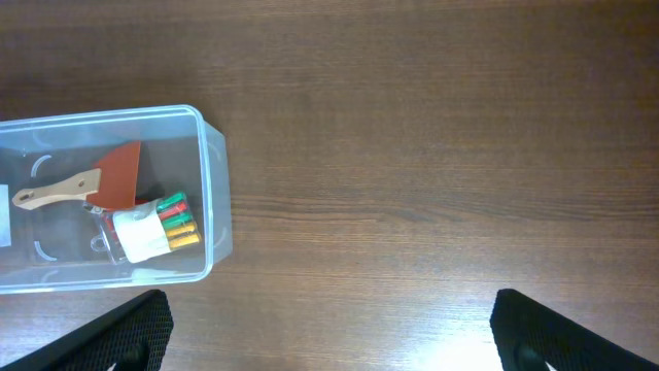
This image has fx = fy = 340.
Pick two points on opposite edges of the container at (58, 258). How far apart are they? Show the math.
Physical size ~ 18.7 cm
Edges: (106, 112), (117, 287)
Apparent size = sqrt((117 - 106)**2 + (287 - 112)**2) = 175 px
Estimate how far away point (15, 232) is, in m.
0.46
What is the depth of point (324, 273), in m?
0.43
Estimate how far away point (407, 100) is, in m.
0.44
